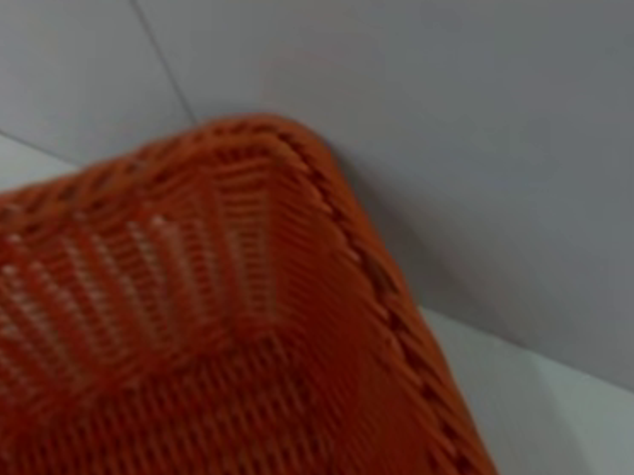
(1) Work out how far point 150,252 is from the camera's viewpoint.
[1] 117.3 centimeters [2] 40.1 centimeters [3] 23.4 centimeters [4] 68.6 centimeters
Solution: 2
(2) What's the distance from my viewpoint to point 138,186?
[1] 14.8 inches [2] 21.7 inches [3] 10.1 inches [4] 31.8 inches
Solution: 1
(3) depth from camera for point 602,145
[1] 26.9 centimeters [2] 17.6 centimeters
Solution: 1
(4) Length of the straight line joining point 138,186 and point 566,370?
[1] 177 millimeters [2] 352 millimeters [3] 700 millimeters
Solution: 1
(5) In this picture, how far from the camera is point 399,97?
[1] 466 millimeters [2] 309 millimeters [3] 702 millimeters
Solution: 2
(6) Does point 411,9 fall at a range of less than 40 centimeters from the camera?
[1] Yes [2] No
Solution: 1
